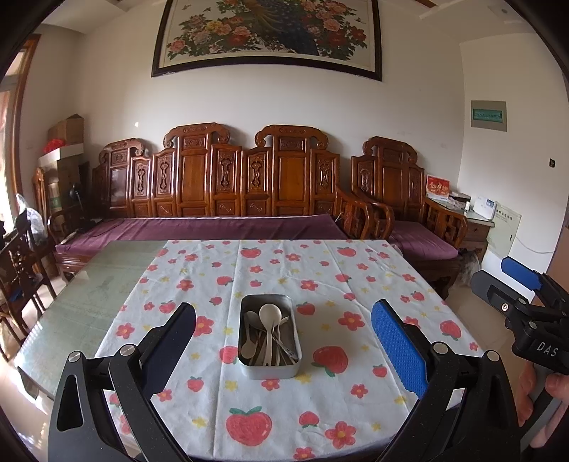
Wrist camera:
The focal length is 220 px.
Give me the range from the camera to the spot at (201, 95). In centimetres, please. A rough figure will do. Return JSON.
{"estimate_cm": 125}

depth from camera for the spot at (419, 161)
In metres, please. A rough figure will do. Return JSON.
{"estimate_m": 1.54}

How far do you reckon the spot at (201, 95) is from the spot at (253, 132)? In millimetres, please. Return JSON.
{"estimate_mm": 511}

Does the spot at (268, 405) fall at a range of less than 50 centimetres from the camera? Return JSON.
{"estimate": true}

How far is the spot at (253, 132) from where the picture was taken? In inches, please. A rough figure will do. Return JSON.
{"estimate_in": 55}

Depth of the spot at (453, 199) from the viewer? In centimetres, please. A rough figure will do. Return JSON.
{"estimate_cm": 150}

